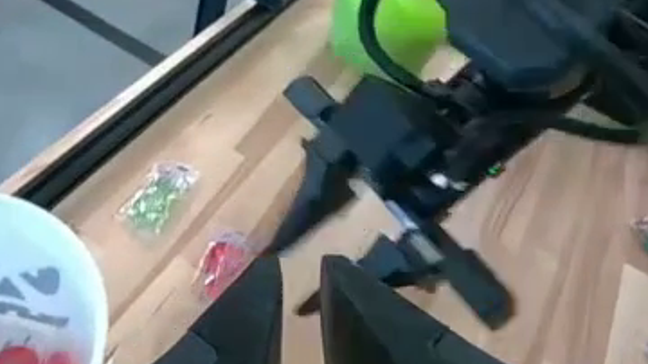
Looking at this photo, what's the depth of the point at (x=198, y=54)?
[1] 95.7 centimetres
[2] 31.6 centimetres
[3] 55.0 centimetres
3
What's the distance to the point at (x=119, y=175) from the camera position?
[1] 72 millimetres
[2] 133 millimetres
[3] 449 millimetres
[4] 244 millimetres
3
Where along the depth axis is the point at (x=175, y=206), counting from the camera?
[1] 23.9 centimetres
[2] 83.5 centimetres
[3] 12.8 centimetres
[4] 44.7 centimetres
4
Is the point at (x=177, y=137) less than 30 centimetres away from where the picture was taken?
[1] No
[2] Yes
1
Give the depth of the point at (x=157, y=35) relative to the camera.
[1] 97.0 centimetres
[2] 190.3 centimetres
2
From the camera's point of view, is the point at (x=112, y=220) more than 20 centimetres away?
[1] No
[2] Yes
2
